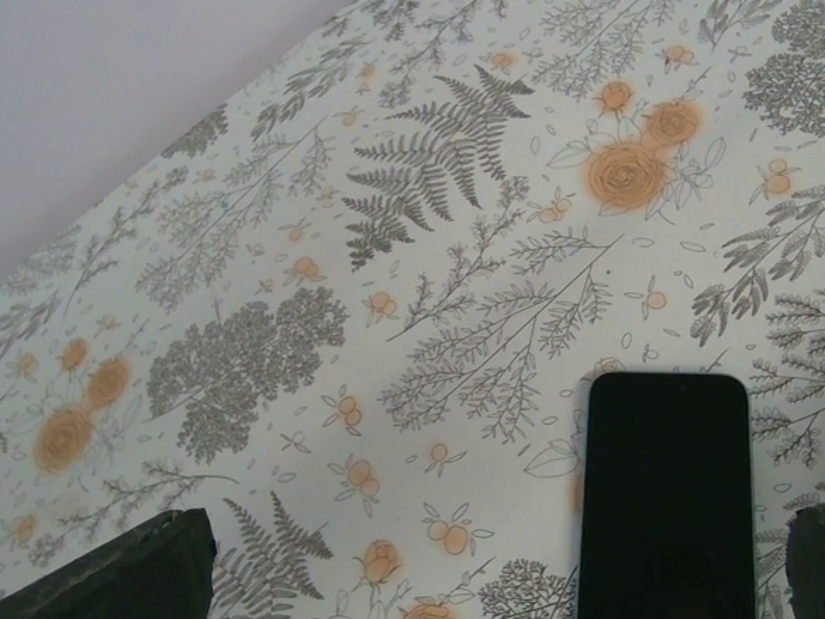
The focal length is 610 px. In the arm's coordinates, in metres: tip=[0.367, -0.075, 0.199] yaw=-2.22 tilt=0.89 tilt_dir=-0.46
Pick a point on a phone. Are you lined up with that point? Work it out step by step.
Phone: pixel (668, 580)
Going straight down, the gripper lands at: (600, 577)
Gap right in the image ≈ 0.026 m
Gap up in the image ≈ -0.001 m
Image right, in the arm's axes = (cos(yaw), sin(yaw)) = (cos(-2.22), sin(-2.22)) = (-0.605, -0.797)
Image up, in the arm's axes = (-sin(yaw), cos(yaw)) = (0.797, -0.605)
Move = gap right × image right + gap up × image up = 0.026 × (-0.605, -0.797) + (-0.001) × (0.797, -0.605) = (-0.017, -0.020) m
Target = tip + move = (0.367, -0.075) + (-0.017, -0.020) = (0.350, -0.095) m
Distance to move = √((-0.017)² + (-0.020)²) = 0.026 m
Lined up (within 0.02 m)? 0.026 ≥ 0.02, so no
